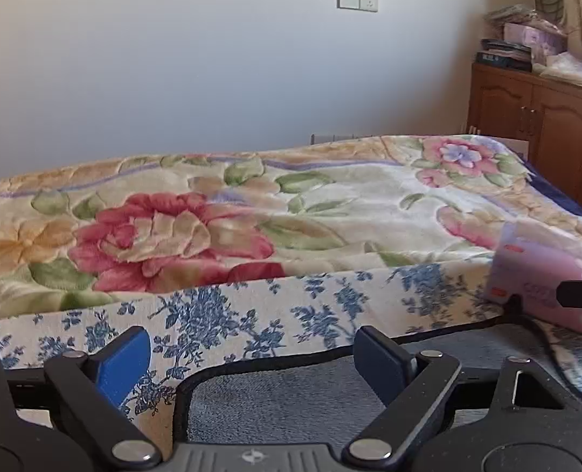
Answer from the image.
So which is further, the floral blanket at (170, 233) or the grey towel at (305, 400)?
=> the floral blanket
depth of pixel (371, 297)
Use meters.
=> 0.374 m
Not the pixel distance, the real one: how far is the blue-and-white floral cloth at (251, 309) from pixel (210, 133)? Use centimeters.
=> 123.0 cm
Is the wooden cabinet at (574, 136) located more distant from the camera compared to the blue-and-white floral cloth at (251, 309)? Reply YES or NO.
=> YES
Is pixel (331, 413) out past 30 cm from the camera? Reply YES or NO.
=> NO
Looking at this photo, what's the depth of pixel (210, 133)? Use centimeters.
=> 146.5 cm
